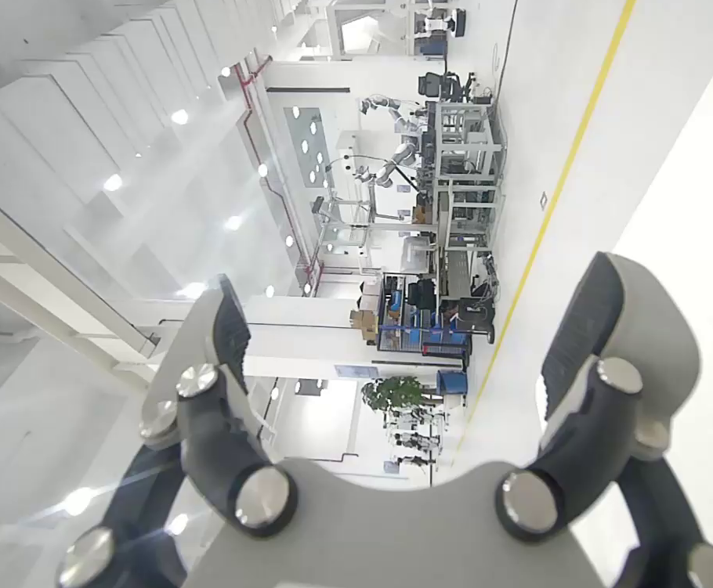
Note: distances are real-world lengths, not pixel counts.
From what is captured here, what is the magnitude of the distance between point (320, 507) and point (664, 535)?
0.077 meters

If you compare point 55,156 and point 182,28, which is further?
point 182,28

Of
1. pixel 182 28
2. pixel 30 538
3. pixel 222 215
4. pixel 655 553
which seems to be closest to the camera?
pixel 655 553

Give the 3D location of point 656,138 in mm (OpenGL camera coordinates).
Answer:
(1258, 651, -1241)

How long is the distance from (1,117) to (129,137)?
1094mm

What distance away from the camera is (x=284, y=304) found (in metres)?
6.393

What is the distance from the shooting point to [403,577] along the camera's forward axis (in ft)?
0.217

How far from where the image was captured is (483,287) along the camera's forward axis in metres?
4.284

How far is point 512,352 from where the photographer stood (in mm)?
3443

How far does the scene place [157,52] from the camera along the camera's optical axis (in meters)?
3.772

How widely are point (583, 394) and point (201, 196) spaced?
263.03 inches

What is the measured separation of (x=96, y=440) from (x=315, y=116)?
650.6 cm

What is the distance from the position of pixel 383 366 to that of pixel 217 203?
406.7 centimetres

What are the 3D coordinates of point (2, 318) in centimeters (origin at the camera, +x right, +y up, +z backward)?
(-448.4, -23.8, -519.2)

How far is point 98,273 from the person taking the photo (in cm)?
471.8

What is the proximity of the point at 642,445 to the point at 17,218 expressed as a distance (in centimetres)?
423.5

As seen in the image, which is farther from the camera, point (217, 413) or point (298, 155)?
point (298, 155)

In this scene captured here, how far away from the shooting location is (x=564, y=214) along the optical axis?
2.168m

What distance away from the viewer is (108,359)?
5303mm

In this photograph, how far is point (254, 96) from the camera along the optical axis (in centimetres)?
622.5

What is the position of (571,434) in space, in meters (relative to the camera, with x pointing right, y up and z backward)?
(0.050, -0.032, -0.078)

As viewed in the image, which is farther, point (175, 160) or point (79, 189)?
point (175, 160)

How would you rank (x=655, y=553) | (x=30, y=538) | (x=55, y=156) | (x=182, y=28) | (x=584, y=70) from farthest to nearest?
1. (x=30, y=538)
2. (x=182, y=28)
3. (x=55, y=156)
4. (x=584, y=70)
5. (x=655, y=553)
